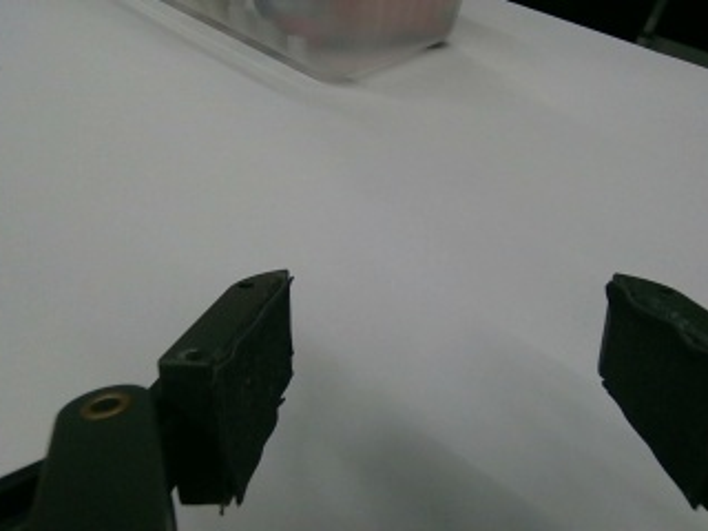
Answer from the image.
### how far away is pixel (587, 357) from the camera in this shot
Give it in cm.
15.2 centimeters

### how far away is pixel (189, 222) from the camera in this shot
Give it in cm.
18.5 centimeters

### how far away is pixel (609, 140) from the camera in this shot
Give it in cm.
26.0 centimeters

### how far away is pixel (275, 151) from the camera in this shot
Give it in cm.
22.1 centimeters

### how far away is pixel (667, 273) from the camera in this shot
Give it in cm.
18.4 centimeters

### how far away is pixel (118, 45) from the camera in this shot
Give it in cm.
28.0 centimeters

